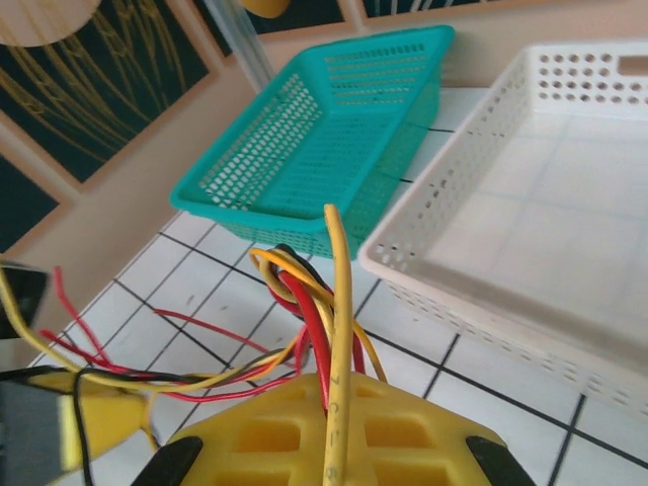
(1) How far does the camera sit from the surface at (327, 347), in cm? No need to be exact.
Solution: Roughly 8 cm
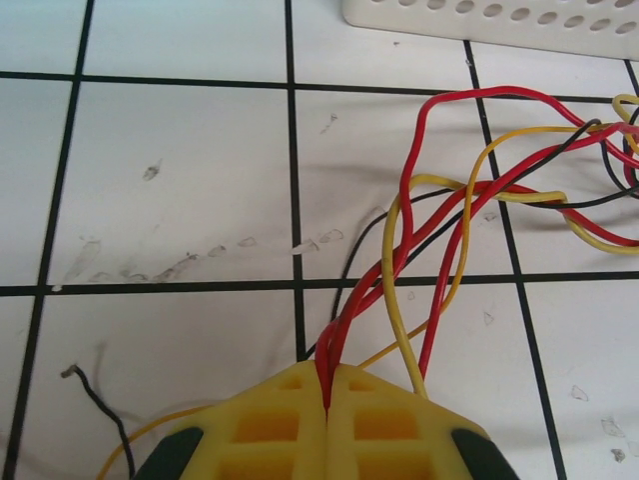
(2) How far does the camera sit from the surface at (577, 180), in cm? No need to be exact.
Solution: Roughly 20 cm
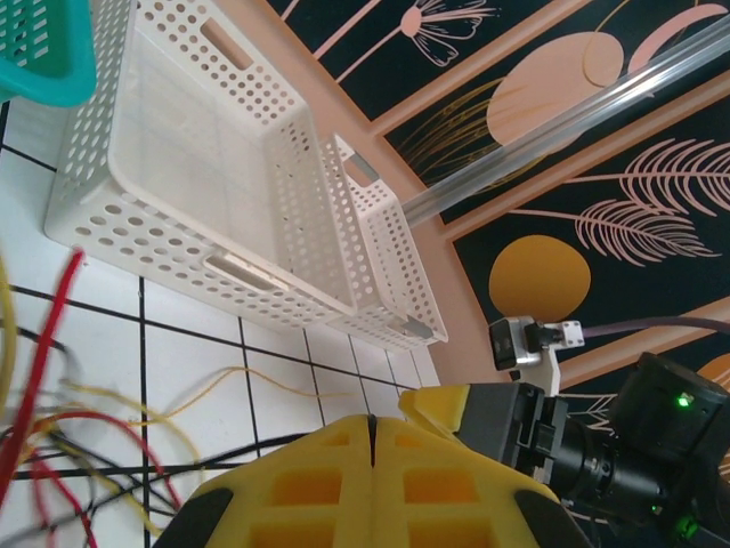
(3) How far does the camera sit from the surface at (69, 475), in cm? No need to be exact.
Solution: Roughly 23 cm
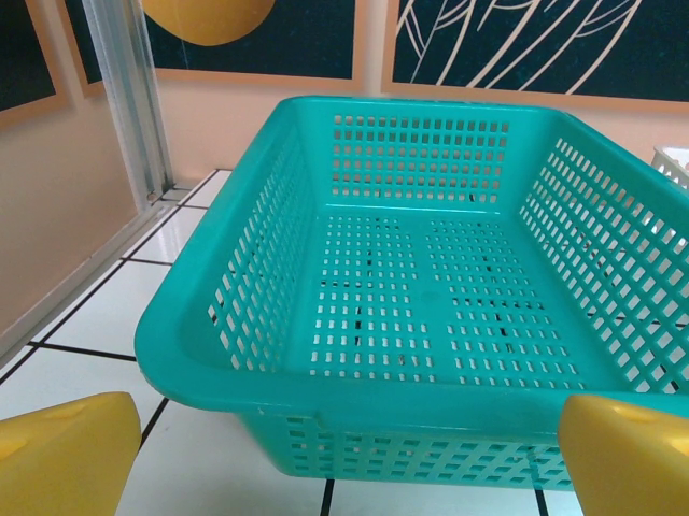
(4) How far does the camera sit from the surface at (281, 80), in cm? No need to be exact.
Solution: Roughly 45 cm
